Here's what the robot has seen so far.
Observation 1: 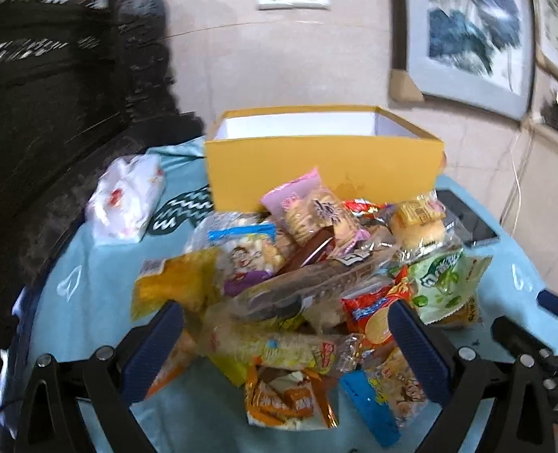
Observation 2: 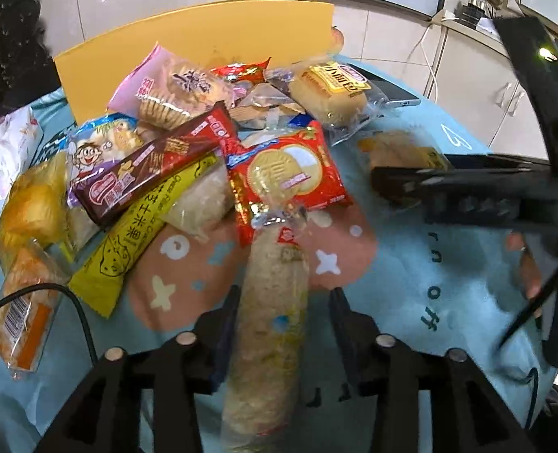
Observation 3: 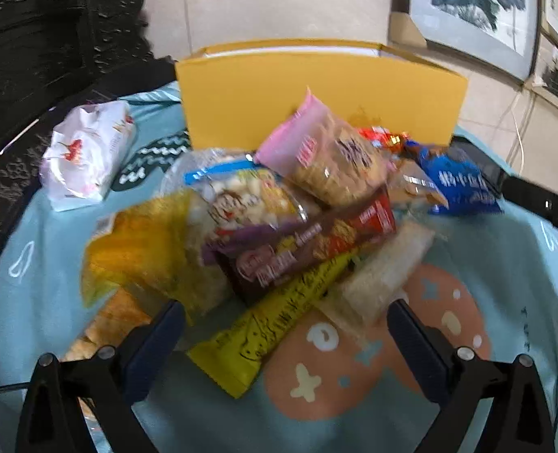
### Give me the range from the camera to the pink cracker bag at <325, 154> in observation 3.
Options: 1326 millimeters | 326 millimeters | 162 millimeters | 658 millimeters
162 millimeters

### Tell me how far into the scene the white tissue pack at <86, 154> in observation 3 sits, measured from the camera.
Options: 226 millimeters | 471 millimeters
226 millimeters

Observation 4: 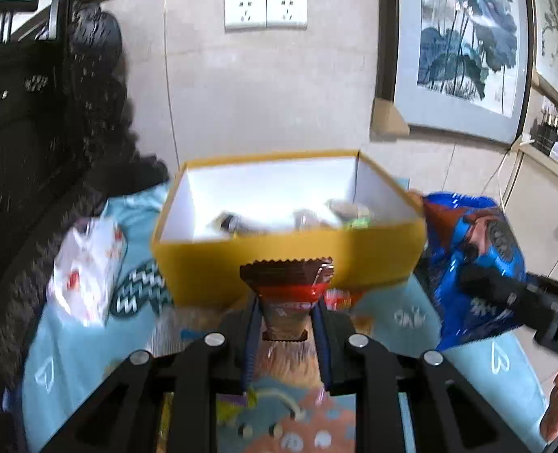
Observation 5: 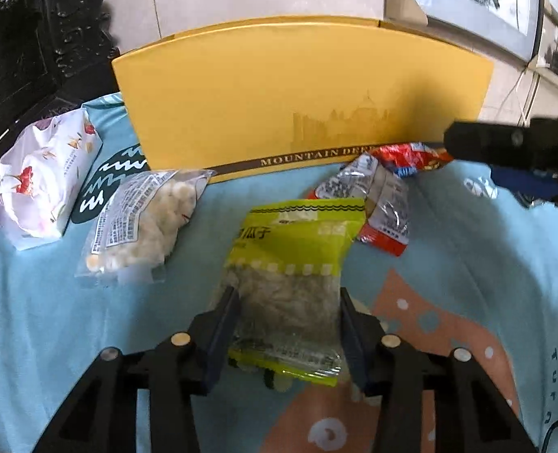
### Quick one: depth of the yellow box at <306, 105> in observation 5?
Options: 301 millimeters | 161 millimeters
161 millimeters

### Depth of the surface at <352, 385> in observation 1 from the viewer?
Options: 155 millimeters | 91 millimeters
155 millimeters

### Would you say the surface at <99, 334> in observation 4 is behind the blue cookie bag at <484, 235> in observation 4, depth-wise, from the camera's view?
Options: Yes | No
Yes

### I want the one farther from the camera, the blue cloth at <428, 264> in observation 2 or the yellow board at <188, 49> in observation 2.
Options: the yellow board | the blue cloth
the yellow board

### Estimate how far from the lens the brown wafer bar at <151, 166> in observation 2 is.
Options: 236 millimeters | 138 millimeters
138 millimeters

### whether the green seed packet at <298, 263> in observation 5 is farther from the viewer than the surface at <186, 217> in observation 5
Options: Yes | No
No

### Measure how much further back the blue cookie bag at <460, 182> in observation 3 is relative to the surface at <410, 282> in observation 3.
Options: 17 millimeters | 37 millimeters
37 millimeters

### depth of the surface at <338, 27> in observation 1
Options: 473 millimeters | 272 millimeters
473 millimeters

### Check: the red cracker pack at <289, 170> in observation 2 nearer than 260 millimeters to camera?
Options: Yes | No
Yes

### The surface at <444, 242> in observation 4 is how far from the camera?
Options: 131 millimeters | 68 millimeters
131 millimeters

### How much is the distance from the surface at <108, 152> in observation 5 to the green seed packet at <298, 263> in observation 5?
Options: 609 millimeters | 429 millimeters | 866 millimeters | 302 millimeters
302 millimeters

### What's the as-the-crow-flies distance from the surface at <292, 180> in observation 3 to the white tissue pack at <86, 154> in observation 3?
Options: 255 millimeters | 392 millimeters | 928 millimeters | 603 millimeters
255 millimeters

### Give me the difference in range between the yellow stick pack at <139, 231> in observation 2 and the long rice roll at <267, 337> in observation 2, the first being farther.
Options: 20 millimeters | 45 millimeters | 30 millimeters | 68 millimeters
45 millimeters

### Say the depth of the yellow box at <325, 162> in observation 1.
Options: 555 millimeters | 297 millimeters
297 millimeters

